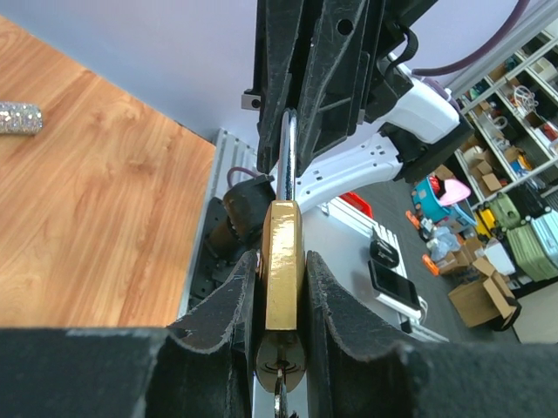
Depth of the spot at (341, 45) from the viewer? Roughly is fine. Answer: Estimated at 18 centimeters.
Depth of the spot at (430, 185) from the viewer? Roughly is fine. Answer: Estimated at 379 centimeters.
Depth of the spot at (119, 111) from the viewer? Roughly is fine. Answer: Estimated at 64 centimeters.
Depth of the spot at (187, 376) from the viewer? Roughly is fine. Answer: Estimated at 4 centimeters.
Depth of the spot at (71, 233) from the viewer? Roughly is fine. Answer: Estimated at 46 centimeters.
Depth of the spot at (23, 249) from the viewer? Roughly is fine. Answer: Estimated at 42 centimeters.
